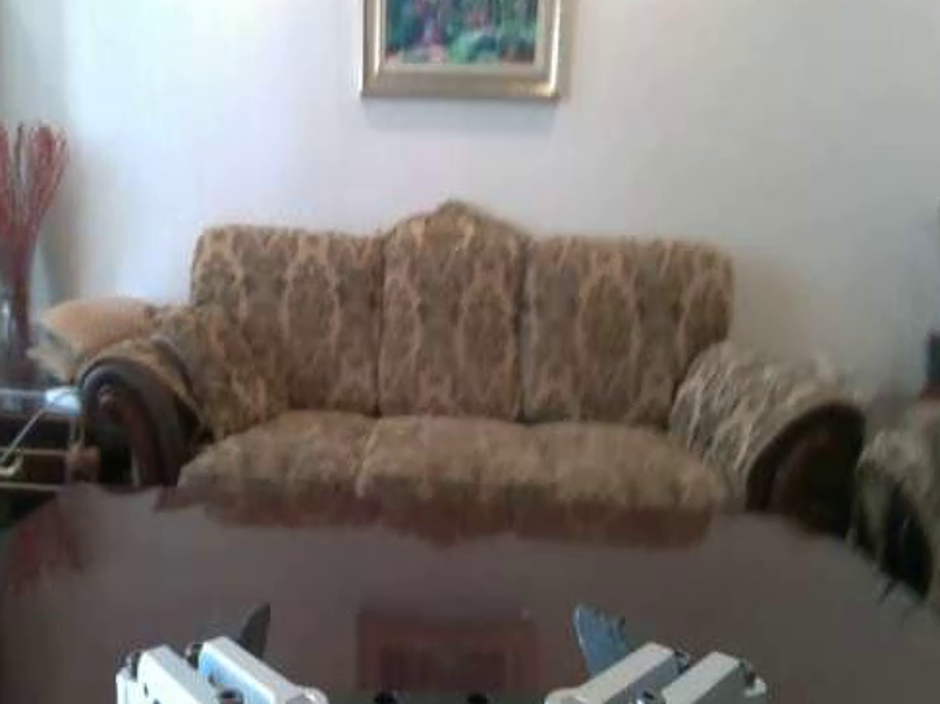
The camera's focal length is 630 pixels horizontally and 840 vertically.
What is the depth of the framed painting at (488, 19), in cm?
255.6
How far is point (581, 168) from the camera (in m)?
2.618
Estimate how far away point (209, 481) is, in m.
1.895
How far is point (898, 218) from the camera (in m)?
2.541
